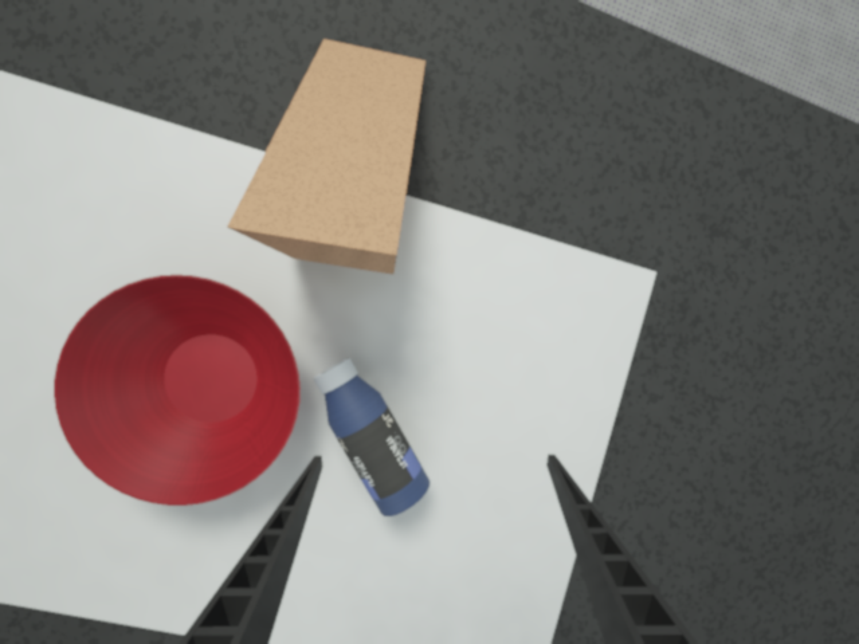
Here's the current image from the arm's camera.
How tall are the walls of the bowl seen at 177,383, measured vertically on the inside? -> 4.6 centimeters.
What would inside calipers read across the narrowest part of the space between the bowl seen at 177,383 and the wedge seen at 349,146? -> 3.5 centimeters.
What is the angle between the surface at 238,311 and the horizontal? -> 48°.
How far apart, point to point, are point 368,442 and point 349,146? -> 19.3 centimeters.
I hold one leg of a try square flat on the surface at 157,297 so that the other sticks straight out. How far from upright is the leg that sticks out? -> 49°.
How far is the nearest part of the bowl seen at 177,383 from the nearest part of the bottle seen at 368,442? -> 1.5 centimeters.
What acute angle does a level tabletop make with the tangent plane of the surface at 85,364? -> 49°.
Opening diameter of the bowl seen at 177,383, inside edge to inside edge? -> 15.1 centimeters.
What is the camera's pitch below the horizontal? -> 84°.
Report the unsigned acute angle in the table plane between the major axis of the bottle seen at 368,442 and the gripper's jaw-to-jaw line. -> 62°.
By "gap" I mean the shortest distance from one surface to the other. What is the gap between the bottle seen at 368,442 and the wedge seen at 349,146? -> 6.8 centimeters.
